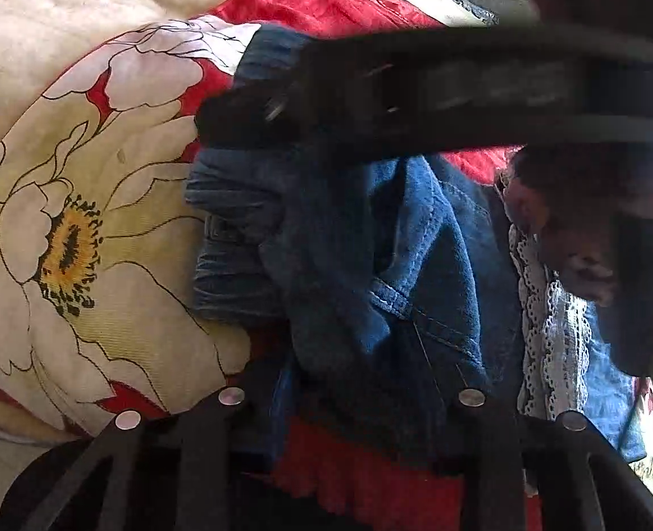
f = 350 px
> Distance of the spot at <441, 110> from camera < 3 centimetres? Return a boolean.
False
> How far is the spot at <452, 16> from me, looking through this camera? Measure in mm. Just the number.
890
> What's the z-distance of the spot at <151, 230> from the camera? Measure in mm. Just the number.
105
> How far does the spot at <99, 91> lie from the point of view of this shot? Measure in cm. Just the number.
12.2
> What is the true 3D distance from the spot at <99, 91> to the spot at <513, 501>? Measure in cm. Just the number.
19.7
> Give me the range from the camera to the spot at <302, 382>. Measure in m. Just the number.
0.104
